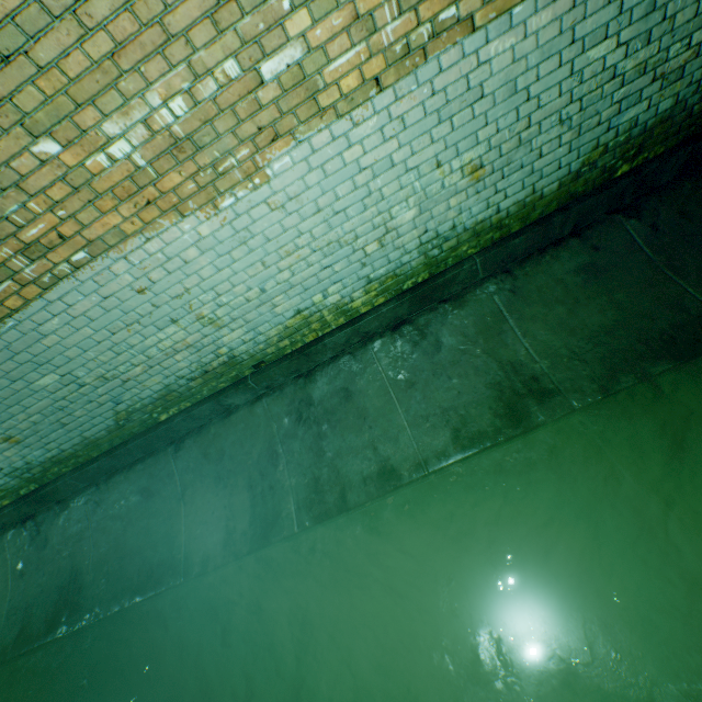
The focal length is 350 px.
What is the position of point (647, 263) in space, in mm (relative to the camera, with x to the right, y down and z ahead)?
(2521, -741, 2982)

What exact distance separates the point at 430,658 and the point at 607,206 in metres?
3.84

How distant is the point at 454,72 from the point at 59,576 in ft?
19.7

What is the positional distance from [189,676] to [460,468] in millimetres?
2794

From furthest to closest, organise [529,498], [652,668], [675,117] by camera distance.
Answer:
[675,117]
[529,498]
[652,668]

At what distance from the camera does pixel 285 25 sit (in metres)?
1.88

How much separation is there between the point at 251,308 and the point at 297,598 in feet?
8.04

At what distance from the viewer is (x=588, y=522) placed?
2.35m

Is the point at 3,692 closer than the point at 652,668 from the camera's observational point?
No

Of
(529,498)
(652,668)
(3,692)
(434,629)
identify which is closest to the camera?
(652,668)

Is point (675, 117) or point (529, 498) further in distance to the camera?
point (675, 117)

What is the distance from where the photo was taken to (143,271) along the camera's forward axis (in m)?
2.65

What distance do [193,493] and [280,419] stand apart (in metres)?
1.22

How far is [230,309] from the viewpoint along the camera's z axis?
3.08 metres

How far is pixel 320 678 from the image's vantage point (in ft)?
8.16

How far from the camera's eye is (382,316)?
341 centimetres

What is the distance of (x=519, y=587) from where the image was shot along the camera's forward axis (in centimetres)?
231

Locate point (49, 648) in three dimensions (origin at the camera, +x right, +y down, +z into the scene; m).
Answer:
(-3.10, 3.06, 3.61)

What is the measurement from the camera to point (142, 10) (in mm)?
1687

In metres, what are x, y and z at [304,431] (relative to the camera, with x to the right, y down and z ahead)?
(-0.47, 0.81, 3.51)

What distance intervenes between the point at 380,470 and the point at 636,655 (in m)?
1.85

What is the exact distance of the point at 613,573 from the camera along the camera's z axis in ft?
7.09

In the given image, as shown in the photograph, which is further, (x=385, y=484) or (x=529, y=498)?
(x=385, y=484)
